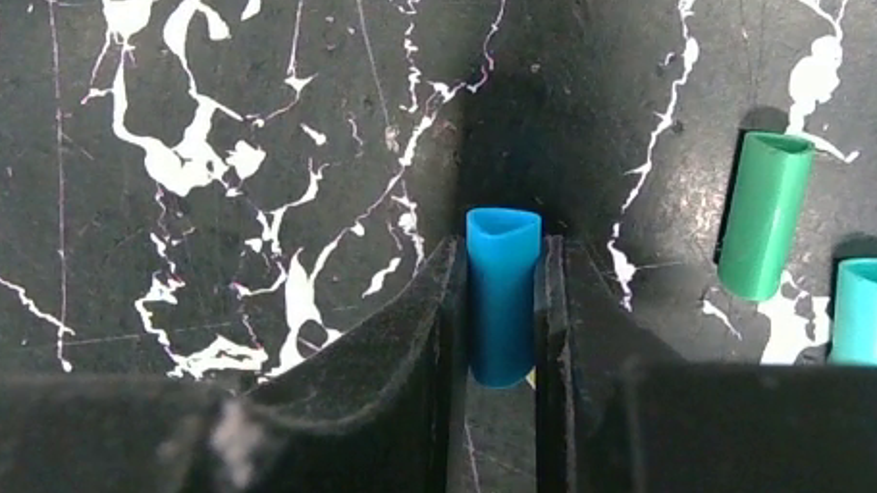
What's the depth to the blue pen cap at (502, 299)?
~5.1 inches

